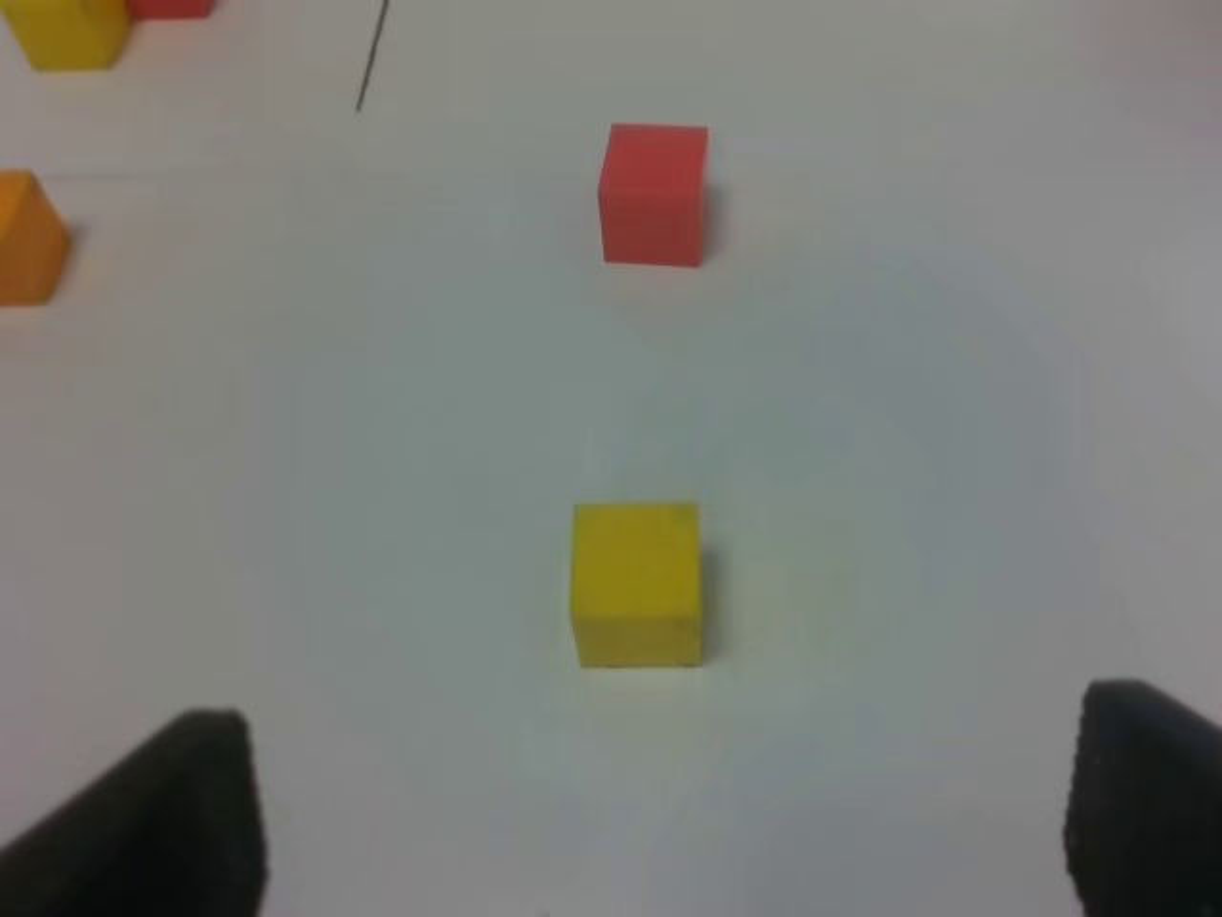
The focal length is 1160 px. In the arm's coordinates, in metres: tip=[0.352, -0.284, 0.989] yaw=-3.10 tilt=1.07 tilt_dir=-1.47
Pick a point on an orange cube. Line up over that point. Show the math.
Orange cube: pixel (23, 237)
Going straight down, the gripper lands: below the image
Error right in the image ≈ -0.249 m
Error up in the image ≈ 0.318 m
Image right, in the arm's axes = (cos(yaw), sin(yaw)) = (cos(-3.10), sin(-3.10)) = (-0.999, -0.042)
Image up, in the arm's axes = (-sin(yaw), cos(yaw)) = (0.042, -0.999)
Move = error right × image right + error up × image up = -0.249 × (-0.999, -0.042) + 0.318 × (0.042, -0.999) = (0.262, -0.307) m
New position = tip + move = (0.352, -0.284) + (0.262, -0.307) = (0.614, -0.591) m
Distance to move = √(0.262² + (-0.307)²) = 0.404 m
Lined up before moving (within 0.02 m)? 0.404 ≥ 0.02, so no
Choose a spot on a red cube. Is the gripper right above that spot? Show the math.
Red cube: pixel (653, 191)
Going straight down, the gripper lands: below the image
Error right in the image ≈ 0.004 m
Error up in the image ≈ 0.315 m
Image right, in the arm's axes = (cos(yaw), sin(yaw)) = (cos(-3.10), sin(-3.10)) = (-0.999, -0.042)
Image up, in the arm's axes = (-sin(yaw), cos(yaw)) = (0.042, -0.999)
Move = error right × image right + error up × image up = 0.004 × (-0.999, -0.042) + 0.315 × (0.042, -0.999) = (0.009, -0.315) m
New position = tip + move = (0.352, -0.284) + (0.009, -0.315) = (0.361, -0.599) m
Distance to move = √(0.009² + (-0.315)²) = 0.315 m
Lined up (within 0.02 m)? 0.315 ≥ 0.02, so no
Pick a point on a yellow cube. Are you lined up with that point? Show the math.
Yellow cube: pixel (634, 583)
Going straight down, the gripper lands: below the image
Error right in the image ≈ -0.008 m
Error up in the image ≈ 0.138 m
Image right, in the arm's axes = (cos(yaw), sin(yaw)) = (cos(-3.10), sin(-3.10)) = (-0.999, -0.042)
Image up, in the arm's axes = (-sin(yaw), cos(yaw)) = (0.042, -0.999)
Move = error right × image right + error up × image up = -0.008 × (-0.999, -0.042) + 0.138 × (0.042, -0.999) = (0.014, -0.138) m
New position = tip + move = (0.352, -0.284) + (0.014, -0.138) = (0.366, -0.422) m
Distance to move = √(0.014² + (-0.138)²) = 0.139 m
Lined up (within 0.02 m)? 0.139 ≥ 0.02, so no
